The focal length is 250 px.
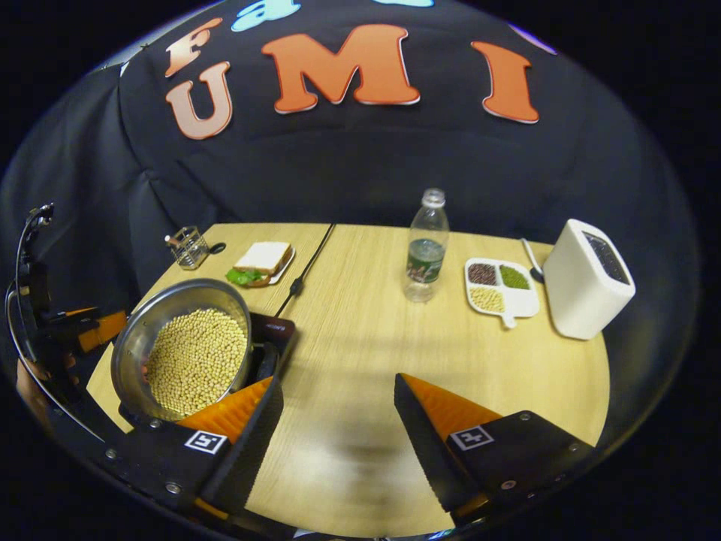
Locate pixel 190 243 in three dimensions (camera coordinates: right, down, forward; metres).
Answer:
(-0.419, -0.082, 0.487)

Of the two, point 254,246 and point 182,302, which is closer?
point 182,302

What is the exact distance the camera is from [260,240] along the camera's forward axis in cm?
59.4

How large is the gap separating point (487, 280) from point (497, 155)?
13.46 inches

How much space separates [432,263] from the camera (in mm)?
341

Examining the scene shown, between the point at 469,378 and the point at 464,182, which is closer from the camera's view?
the point at 469,378

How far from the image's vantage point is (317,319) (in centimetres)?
39.2

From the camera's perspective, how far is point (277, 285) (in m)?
0.456

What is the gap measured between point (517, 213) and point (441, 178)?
0.818ft

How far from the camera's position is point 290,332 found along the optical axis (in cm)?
31.7

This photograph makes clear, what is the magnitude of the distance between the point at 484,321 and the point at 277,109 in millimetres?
677

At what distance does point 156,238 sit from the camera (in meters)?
0.663

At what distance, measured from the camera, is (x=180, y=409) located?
0.197 metres

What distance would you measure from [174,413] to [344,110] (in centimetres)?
70.3

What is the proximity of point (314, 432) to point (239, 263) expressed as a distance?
38.3 cm

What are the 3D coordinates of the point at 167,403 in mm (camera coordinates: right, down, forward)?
(-259, 208, 199)

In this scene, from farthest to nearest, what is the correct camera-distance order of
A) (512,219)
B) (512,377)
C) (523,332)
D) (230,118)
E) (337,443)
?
1. (512,219)
2. (230,118)
3. (523,332)
4. (512,377)
5. (337,443)

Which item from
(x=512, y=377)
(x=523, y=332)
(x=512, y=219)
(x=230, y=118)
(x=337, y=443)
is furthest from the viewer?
(x=512, y=219)

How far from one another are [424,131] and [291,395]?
2.054 ft

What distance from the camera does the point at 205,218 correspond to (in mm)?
742

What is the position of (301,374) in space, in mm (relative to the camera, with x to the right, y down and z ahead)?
(-82, 171, 312)

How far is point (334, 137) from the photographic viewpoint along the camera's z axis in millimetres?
489

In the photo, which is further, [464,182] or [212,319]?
[464,182]
